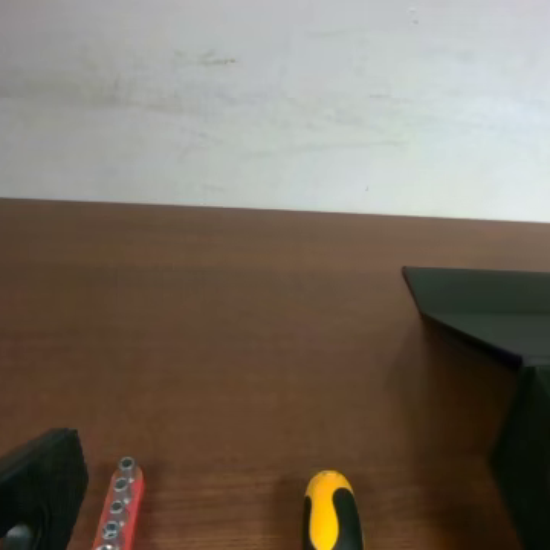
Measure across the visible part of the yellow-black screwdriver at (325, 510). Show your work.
Actual size ≈ 2.5 cm
Edge pixels: (304, 510), (356, 510)
Size in pixels = 356 − 304 = 52 px
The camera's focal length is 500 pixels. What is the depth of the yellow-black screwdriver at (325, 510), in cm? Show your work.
Depth = focal length × actual size ÷ size in pixels = 500 × 2.5 ÷ 52 = 24.0 cm
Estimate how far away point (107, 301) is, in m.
0.425
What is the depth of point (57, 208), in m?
0.572
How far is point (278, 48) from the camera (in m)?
0.537
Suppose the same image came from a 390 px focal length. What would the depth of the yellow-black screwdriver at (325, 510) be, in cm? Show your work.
Depth = focal length × actual size ÷ size in pixels = 390 × 2.5 ÷ 52 = 18.8 cm
